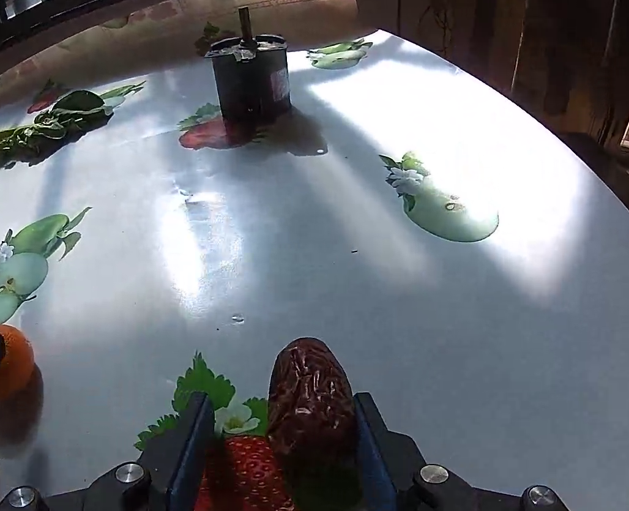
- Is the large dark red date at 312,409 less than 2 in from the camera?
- nope
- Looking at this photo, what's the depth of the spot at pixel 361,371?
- ~133 mm
